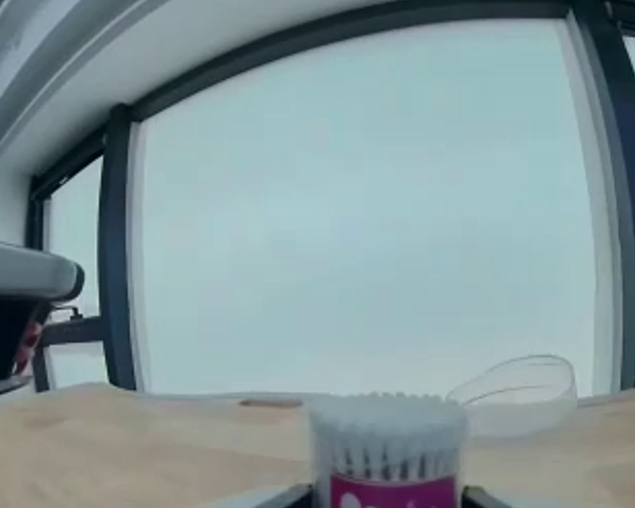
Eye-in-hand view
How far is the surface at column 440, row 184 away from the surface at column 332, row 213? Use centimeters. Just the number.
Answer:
29.8
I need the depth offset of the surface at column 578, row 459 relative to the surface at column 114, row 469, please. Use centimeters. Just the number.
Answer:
-10.2
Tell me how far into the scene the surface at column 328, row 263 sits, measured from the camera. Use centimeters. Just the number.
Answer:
87.4
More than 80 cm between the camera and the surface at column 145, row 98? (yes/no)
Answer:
Yes.
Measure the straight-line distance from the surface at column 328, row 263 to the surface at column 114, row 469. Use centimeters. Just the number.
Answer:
68.6
